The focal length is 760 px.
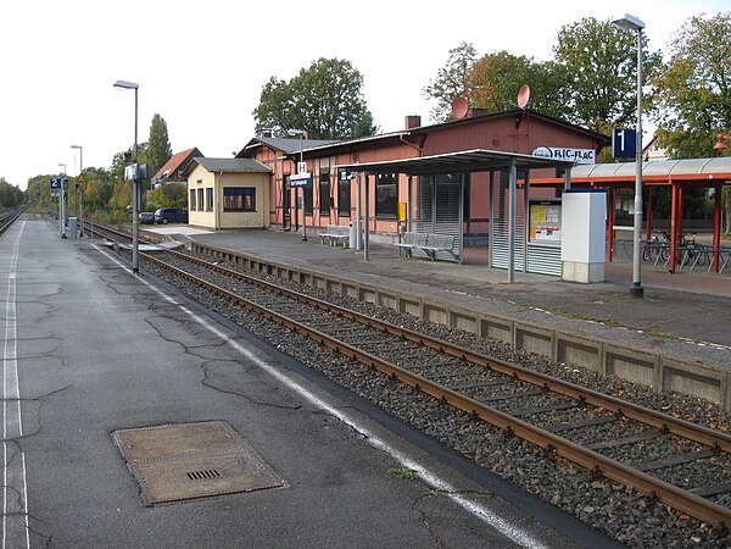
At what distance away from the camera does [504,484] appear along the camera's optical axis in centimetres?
589

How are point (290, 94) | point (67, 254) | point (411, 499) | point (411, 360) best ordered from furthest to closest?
point (290, 94), point (67, 254), point (411, 360), point (411, 499)

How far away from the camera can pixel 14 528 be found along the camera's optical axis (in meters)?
4.86

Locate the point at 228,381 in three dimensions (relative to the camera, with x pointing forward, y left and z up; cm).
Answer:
(909, 163, -127)

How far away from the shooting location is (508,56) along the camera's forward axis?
181ft

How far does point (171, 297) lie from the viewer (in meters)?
17.4

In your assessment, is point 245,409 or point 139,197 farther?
point 139,197

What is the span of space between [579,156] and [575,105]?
1093 inches

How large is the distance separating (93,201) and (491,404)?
7196cm

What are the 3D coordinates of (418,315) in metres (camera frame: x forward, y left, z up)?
(14.28, -0.99, -0.76)

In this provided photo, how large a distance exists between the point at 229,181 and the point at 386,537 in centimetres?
4092

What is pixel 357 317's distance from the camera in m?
13.5

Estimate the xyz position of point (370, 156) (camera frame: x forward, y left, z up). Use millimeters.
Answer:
(31141, -223, 4788)

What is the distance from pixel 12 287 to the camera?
18.4 metres

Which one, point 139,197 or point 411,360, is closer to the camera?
point 411,360

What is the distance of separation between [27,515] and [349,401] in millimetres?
3836

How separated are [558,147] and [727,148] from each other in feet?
37.9

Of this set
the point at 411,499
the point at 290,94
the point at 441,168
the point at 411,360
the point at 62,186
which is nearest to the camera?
the point at 411,499

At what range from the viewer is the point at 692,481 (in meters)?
6.01

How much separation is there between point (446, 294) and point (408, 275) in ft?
12.1

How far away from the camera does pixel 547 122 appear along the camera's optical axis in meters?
29.1

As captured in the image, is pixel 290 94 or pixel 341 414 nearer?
pixel 341 414

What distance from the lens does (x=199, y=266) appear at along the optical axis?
990 inches
